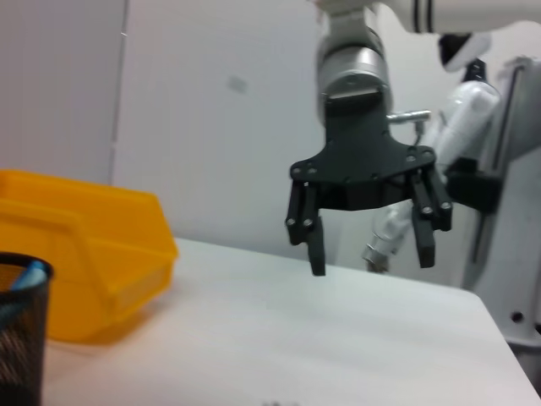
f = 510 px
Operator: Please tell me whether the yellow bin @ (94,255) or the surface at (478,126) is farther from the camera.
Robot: The surface at (478,126)
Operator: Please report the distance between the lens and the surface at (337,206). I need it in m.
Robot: About 0.383 m
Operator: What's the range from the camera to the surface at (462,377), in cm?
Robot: About 48.7 cm
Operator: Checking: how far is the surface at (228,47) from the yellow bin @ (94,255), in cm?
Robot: About 50.3 cm
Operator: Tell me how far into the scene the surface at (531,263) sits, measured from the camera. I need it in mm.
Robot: About 1865 mm
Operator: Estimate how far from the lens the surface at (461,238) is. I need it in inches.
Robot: About 85.2 in
